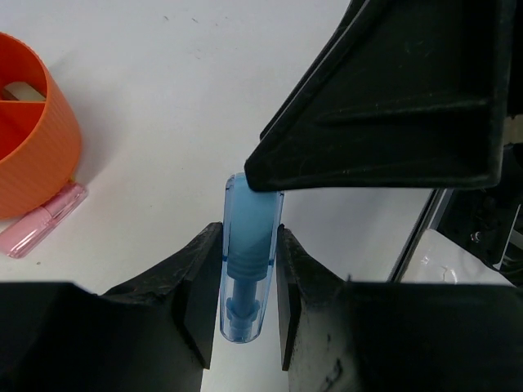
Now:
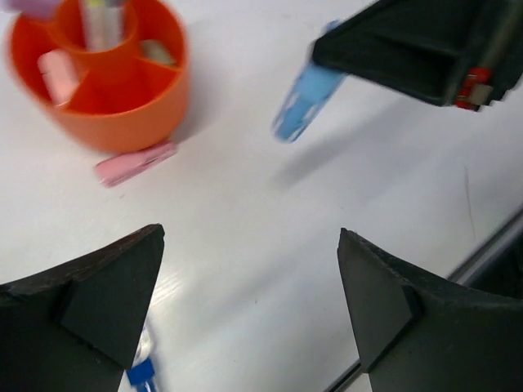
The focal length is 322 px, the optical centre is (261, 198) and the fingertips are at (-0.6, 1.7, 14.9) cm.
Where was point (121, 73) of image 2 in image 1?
out of view
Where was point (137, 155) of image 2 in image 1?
[42, 211]
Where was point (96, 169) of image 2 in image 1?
[1, 240]
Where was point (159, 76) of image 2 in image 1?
[26, 114]
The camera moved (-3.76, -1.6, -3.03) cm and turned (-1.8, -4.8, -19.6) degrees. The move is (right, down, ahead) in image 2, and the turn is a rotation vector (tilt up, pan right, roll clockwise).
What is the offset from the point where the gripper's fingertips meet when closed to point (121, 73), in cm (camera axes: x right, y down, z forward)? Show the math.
Same point in image 1: out of view, so can't triangulate
Estimated depth ≈ 28.4 cm
Right of the camera ≈ -12.5 cm
Down from the camera ≈ -11.2 cm
From the fingertips = (right, down, depth) - fingertips = (-12.5, -11.2, 28.4) - (-0.6, 1.7, 14.9) = (-11.9, -12.9, 13.5) cm
Would closing now pinch that exact spot? no
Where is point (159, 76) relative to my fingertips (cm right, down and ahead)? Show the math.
Same point in image 1: (26, 114)
Lens distortion: small
Corrected for the turn = (26, 114) rotated by (1.8, 4.8, 19.6) degrees = (103, 41)
Parallax in x = 103 - 159 = -56 px
Pixels from centre = 103 - 261 = -158 px
Depth = (focal length × move right - pixels from centre × move ahead) / parallax = (322 × (-3.76) - (-158) × (-3.03)) / (-56) = (-1210.72 - 478.74) / (-56) = -1689.46 / (-56) = 30.2 cm
Right of the camera ≈ -9.6 cm
Down from the camera ≈ -11.6 cm
From the fingertips = (right, down, depth) - fingertips = (-9.6, -11.6, 30.2) - (-0.6, 1.7, 14.9) = (-9.0, -13.3, 15.3) cm
Would closing now pinch that exact spot? no
